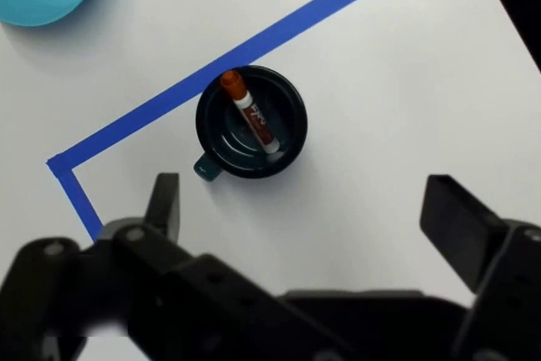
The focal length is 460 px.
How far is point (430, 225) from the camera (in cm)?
15.5
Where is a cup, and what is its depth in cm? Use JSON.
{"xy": [236, 156], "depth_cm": 46.0}
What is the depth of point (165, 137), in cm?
53.7
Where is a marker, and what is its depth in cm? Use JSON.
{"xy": [233, 85], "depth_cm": 39.9}
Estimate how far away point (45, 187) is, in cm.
58.3
